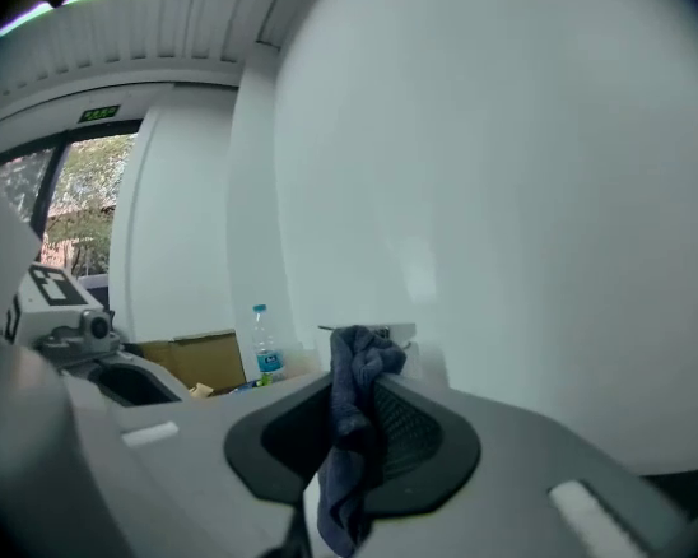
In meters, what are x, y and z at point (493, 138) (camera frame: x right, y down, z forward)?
(0.145, -0.144, 0.141)

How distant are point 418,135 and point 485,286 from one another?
20.8 centimetres

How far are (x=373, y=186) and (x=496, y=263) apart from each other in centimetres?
21.4

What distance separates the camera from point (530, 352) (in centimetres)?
13.3

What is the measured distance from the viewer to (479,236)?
0.564 ft

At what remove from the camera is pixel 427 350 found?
9.11 inches

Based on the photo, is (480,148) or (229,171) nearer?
(480,148)

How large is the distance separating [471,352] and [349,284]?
0.783 feet

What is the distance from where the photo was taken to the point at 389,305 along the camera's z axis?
28.7cm

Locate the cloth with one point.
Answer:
(352, 436)

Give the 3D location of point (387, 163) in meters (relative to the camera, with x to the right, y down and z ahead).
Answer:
(0.057, -0.174, 0.262)

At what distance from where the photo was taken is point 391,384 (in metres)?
0.086

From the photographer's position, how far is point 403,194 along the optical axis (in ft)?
0.810

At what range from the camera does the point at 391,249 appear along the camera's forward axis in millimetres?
275

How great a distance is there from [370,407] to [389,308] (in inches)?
8.02

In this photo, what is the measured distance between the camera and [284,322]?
0.625 meters

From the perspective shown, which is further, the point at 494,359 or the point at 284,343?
the point at 284,343

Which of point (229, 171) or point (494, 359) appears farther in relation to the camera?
point (229, 171)
